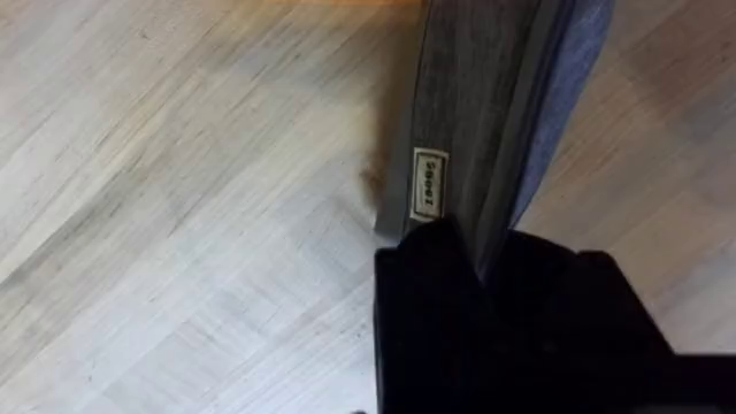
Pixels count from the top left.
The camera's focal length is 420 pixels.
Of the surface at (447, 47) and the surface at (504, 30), the surface at (504, 30) is higher.
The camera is 248 mm above the floor.
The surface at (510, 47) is 102 mm above the floor.
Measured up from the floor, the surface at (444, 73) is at 63 mm.
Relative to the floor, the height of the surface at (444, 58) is 62 mm.
